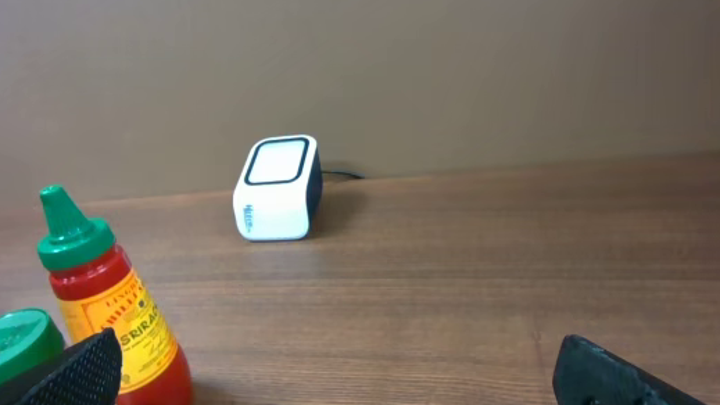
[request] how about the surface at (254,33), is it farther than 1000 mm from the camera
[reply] no
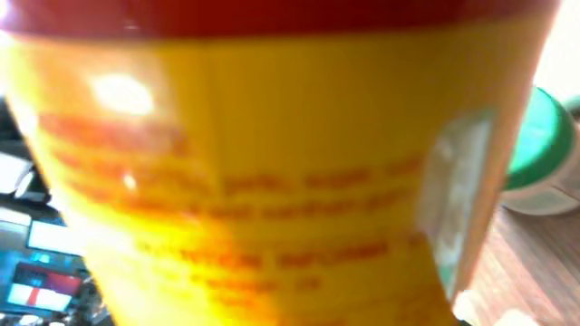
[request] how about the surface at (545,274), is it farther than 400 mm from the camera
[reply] no
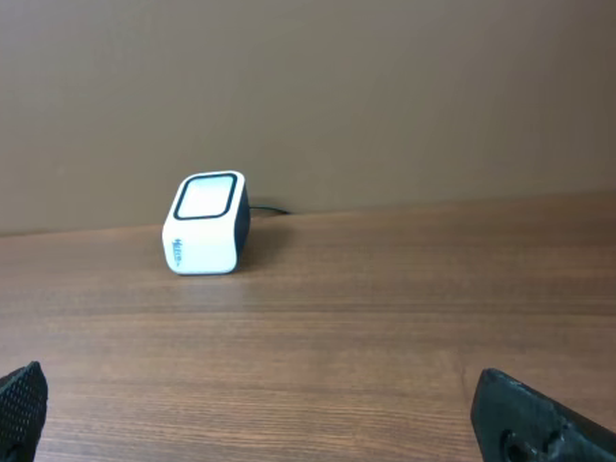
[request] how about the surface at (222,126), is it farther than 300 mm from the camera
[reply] yes
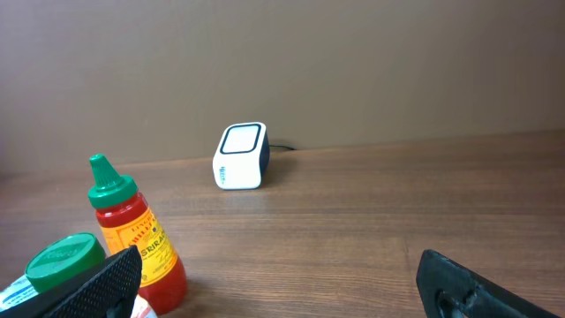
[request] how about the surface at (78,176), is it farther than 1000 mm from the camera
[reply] no
